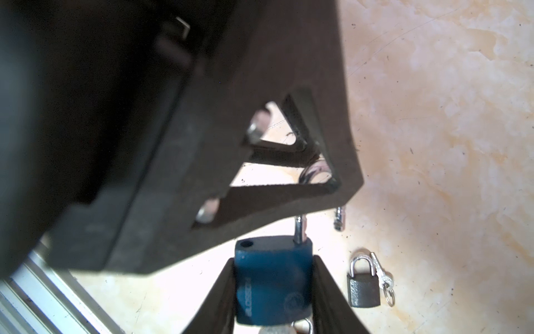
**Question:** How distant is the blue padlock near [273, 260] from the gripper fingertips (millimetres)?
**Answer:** 17mm.

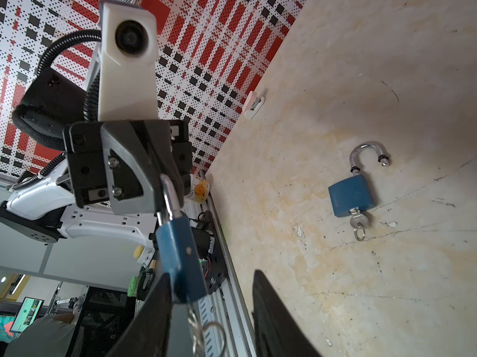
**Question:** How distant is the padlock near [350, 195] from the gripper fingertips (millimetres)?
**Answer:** 242mm.

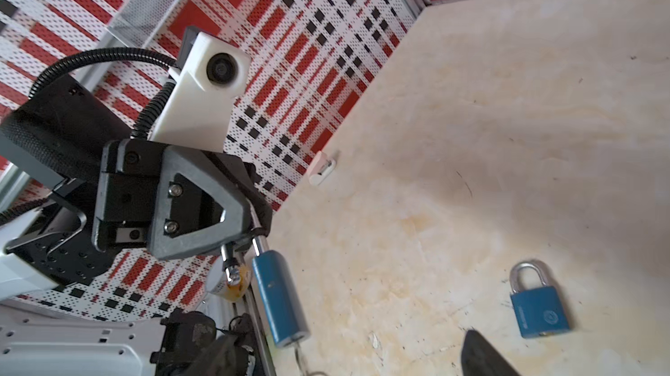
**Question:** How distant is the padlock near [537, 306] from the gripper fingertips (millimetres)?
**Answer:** 245mm.

